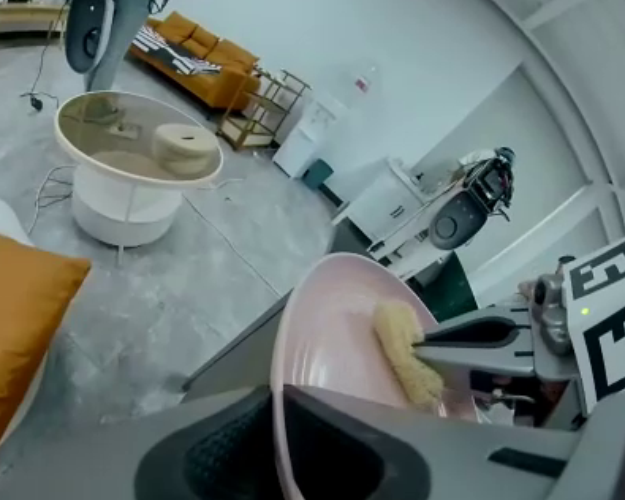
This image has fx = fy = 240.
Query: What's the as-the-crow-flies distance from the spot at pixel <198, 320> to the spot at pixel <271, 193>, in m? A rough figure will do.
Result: ~1.26 m
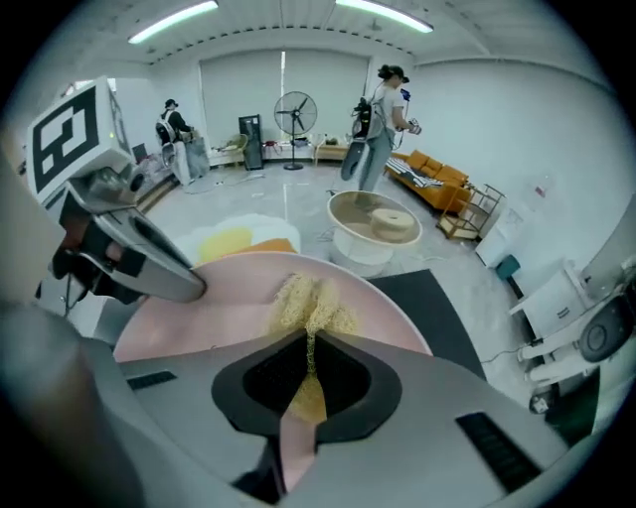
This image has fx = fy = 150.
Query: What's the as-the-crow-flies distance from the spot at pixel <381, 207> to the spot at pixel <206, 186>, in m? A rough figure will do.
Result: ~2.67 m
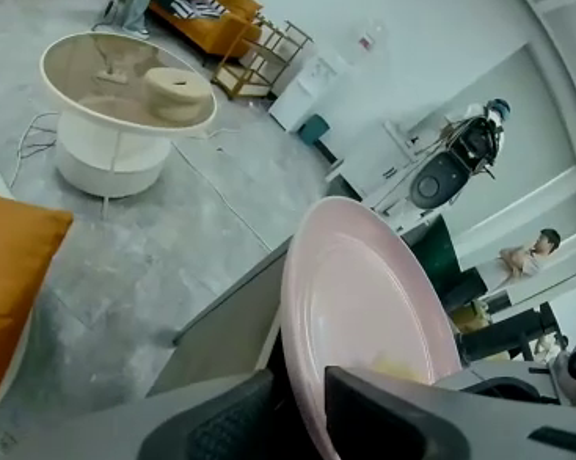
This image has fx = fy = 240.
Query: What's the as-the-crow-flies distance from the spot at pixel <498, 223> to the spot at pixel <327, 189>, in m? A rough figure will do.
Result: ~2.25 m
